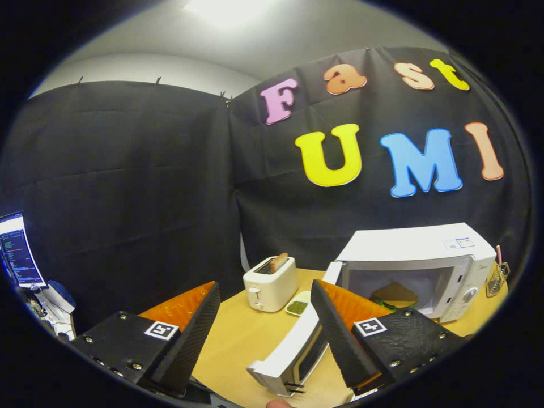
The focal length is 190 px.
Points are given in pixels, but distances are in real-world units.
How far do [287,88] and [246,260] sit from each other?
129.0 cm

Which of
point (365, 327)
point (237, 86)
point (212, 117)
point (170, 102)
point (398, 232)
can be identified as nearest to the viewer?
point (365, 327)

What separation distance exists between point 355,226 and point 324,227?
5.75 inches

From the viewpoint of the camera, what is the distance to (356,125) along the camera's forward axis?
28.28 inches

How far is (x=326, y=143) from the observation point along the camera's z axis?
0.822 metres

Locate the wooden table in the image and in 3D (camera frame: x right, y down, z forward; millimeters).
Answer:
(242, 335), at (-82, 442, 409)

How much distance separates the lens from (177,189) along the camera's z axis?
855 mm

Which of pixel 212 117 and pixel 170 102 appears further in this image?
pixel 212 117

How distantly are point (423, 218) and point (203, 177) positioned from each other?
1108 mm

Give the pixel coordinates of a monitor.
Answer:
[17,250]

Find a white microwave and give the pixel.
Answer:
(425, 249)

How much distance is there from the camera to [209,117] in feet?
3.395

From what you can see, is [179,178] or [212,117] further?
[212,117]

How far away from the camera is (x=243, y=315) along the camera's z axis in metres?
0.517

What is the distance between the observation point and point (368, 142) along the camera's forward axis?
69.5 cm

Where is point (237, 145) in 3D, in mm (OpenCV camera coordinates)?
(-221, -436, 1129)

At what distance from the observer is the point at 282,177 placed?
3.179ft

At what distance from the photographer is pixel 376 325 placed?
6.1 cm

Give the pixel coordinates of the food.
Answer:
[394,294]

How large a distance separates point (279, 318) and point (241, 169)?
938mm

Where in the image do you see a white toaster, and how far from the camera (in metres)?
[270,283], 0.497 metres

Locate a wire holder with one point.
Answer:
(496, 279)

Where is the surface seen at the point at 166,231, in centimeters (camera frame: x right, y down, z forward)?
(-50.9, 14.8, 78.4)
